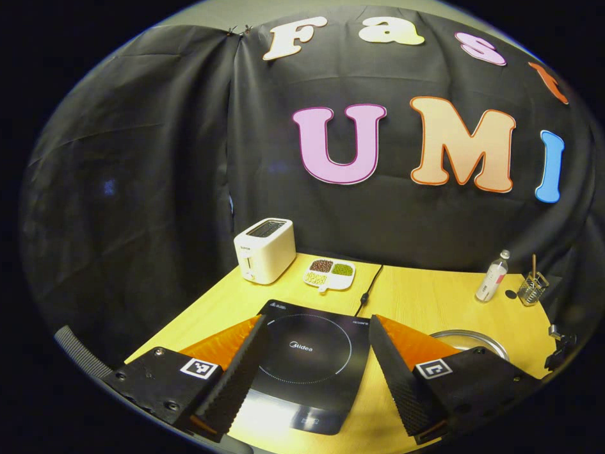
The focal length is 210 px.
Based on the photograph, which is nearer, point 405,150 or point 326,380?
point 326,380

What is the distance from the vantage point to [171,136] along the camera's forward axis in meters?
0.562

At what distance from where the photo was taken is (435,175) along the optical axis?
47.4cm

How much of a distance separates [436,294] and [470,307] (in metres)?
0.128

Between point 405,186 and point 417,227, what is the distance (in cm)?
15.5

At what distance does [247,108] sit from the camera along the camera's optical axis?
2.164ft

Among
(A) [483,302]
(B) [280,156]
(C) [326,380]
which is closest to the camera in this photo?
(C) [326,380]

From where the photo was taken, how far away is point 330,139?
0.576m

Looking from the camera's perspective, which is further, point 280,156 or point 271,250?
point 280,156

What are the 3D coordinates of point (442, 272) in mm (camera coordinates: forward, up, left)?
(583, -182, -488)

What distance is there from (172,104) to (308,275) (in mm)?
871

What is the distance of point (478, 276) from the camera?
20.24 inches

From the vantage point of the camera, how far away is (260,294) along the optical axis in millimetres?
554

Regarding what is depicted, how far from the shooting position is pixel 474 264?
516 millimetres

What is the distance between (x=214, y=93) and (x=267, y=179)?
523mm

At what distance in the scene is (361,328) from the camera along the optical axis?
1.199ft

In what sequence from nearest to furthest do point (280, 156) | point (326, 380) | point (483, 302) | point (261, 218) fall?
point (326, 380) < point (483, 302) < point (280, 156) < point (261, 218)

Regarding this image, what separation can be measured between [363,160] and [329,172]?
0.120 meters

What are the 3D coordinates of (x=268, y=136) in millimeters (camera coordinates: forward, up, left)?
(668, 372, 128)

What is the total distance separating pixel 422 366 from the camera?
0.060 m

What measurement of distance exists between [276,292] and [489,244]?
0.708m

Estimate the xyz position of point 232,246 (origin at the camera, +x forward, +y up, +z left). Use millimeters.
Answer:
(908, -103, 325)

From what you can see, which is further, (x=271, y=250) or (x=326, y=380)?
(x=271, y=250)
